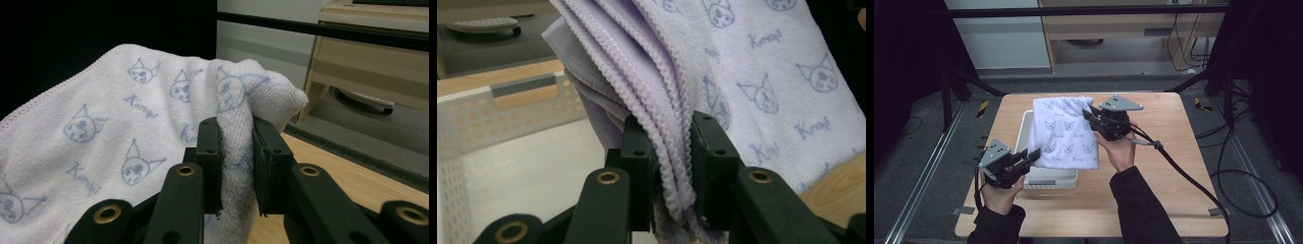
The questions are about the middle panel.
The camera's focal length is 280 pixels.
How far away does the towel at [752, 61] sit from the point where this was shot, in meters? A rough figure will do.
Roughly 0.17 m.
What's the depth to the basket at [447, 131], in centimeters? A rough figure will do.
Roughly 31 cm.
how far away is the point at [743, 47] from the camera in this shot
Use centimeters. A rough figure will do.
Roughly 17 cm.
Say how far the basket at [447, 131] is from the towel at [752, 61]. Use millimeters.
Roughly 334 mm.
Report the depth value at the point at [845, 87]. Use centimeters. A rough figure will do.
Roughly 20 cm.
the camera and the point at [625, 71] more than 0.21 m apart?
No.
